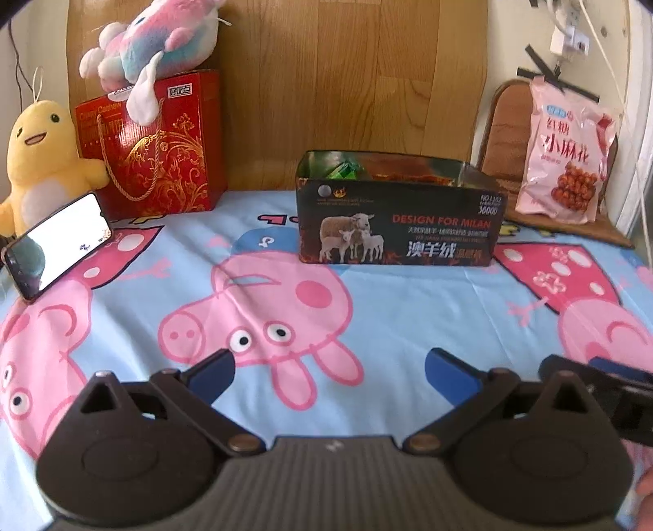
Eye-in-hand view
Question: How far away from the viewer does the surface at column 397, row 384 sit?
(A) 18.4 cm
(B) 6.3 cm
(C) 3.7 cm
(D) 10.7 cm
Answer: (A) 18.4 cm

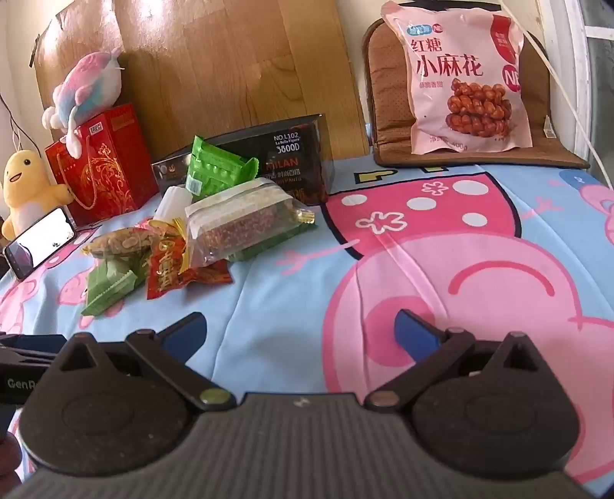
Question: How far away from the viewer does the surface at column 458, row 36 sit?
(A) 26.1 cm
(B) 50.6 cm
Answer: (A) 26.1 cm

